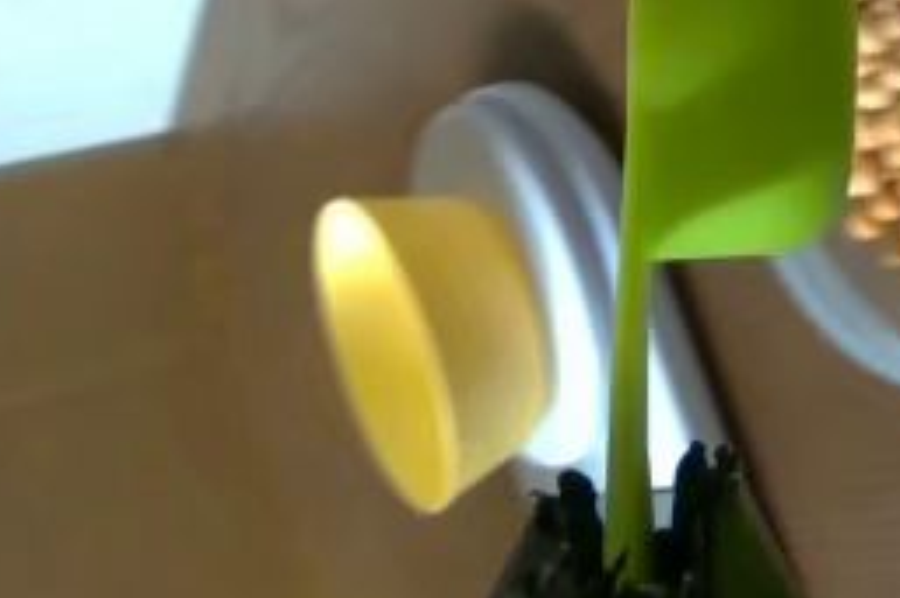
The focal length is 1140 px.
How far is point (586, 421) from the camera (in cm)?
39.6
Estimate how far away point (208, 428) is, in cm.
110.7
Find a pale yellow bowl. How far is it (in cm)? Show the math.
Position in the image: (418, 260)
Opposite edges: (395, 200), (482, 477)
Apparent size = √((482 − 395)² + (477 − 200)²) = 290 px
Physical size ≈ 9.9 cm
Depth = focal length × physical size ÷ apparent size = 1140 × 9.9 ÷ 290 = 38.9 cm
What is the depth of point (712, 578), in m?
0.07
